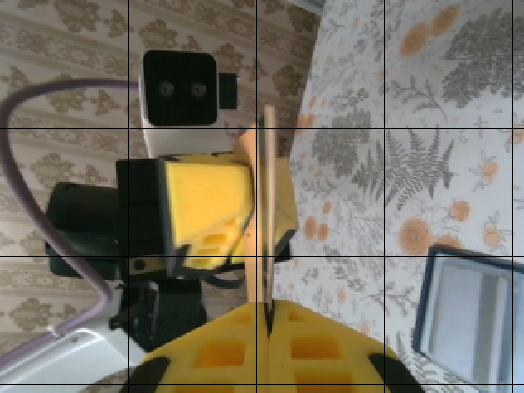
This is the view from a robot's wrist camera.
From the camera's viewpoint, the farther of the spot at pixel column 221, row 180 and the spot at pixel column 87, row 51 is the spot at pixel column 87, row 51.
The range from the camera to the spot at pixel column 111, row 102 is 58.6 centimeters.
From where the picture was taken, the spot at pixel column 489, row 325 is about 24.6 centimeters away.
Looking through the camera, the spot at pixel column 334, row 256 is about 46.2 centimeters away.
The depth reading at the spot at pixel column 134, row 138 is 61.1 centimeters.
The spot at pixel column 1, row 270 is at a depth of 54.8 centimeters.
